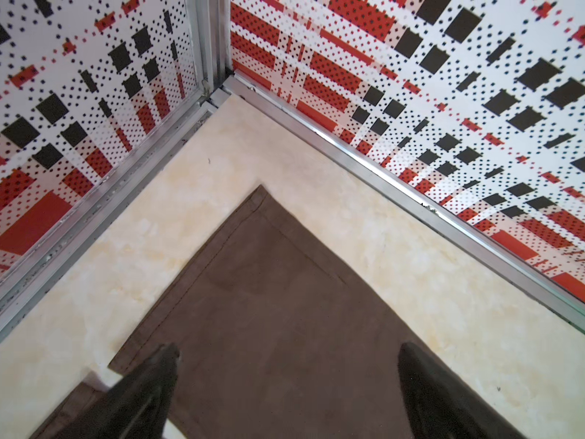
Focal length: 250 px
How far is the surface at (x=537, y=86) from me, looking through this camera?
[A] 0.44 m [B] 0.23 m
B

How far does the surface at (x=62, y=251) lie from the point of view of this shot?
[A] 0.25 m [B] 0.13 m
A

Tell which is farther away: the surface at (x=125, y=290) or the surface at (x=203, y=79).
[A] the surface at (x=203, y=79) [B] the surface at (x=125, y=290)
A

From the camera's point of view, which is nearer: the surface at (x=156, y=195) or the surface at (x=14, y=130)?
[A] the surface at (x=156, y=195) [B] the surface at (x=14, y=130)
B

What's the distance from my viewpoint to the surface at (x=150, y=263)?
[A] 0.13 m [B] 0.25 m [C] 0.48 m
B

